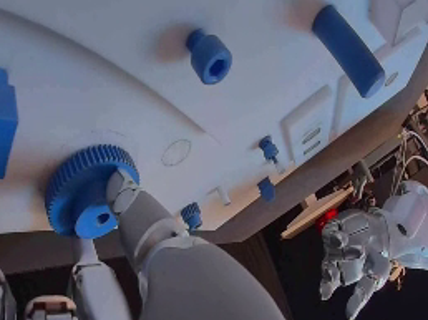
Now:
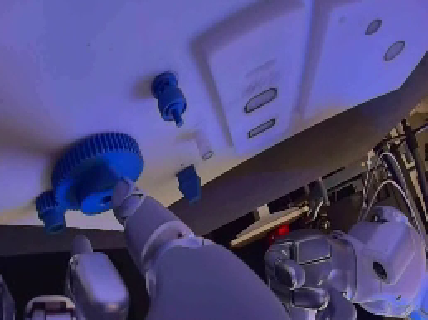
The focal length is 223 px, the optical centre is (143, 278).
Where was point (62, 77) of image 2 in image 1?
[226, 145]
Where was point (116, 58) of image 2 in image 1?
[249, 134]
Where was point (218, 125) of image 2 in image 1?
[286, 151]
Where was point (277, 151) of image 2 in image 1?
[321, 154]
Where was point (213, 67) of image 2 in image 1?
[290, 130]
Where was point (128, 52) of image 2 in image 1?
[254, 131]
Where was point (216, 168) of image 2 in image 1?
[281, 175]
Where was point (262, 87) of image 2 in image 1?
[312, 130]
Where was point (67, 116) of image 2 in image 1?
[219, 162]
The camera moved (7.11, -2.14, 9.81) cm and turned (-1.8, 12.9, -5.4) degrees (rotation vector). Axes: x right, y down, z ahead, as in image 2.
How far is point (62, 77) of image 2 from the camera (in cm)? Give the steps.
Match in image 1: (226, 145)
Lens distortion: too large to triangulate
Estimated depth ≈ 7.3 cm
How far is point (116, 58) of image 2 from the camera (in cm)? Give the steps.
Match in image 1: (249, 134)
Lens distortion: too large to triangulate
Estimated depth ≈ 7.5 cm
